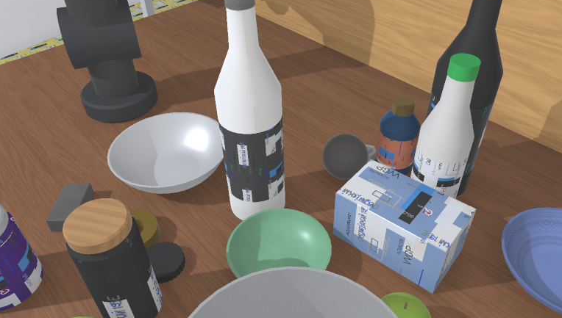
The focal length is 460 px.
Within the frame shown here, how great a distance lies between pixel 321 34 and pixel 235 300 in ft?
2.31

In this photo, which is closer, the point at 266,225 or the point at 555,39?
the point at 266,225

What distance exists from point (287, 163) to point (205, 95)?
0.811ft

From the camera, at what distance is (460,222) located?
1.640ft

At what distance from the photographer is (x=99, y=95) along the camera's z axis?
79.6 cm

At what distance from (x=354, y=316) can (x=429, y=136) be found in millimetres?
217

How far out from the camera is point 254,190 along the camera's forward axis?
1.874ft

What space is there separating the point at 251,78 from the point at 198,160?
0.26 metres

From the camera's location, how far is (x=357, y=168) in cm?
63.2

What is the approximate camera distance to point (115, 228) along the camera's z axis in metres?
0.41

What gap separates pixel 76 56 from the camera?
2.345 feet

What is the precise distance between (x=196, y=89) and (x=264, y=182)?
37.3 cm

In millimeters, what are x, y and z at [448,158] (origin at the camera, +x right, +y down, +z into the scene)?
(189, -1, 512)

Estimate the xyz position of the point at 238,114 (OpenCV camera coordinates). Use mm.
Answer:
(-46, -49, 497)

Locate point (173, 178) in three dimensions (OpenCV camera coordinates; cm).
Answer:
(-15.8, 2.8, 67.7)

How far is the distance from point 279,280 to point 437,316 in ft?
0.65

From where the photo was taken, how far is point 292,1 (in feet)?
3.31

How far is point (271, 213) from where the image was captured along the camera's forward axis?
0.59 metres

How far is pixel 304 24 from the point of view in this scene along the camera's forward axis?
3.316ft

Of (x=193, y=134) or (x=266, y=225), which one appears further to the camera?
(x=193, y=134)
